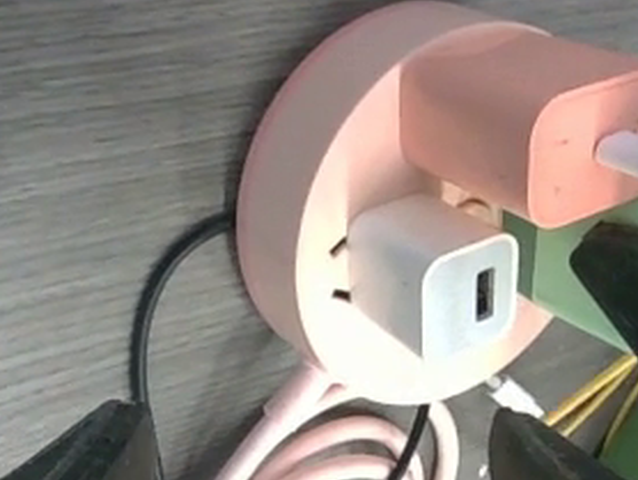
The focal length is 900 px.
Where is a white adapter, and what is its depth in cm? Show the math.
Pixel: (432, 267)
Edges: (352, 279), (517, 279)
Apparent span = 517 − 352 = 165 px
Real span ≈ 3.6 cm
Distance = focal length × real span / apparent span = 900 × 3.6 / 165 = 19.6 cm
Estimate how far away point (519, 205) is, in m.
0.176
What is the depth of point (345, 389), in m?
0.248
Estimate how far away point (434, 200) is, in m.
0.205
